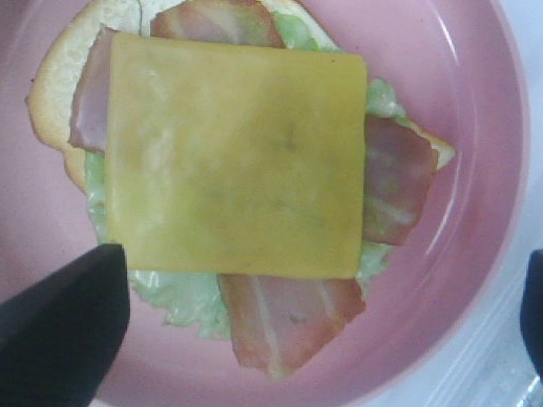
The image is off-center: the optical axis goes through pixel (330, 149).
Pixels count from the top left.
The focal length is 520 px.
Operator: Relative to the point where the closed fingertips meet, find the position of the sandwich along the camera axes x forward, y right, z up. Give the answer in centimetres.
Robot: (5.6, -4.5, 7.8)
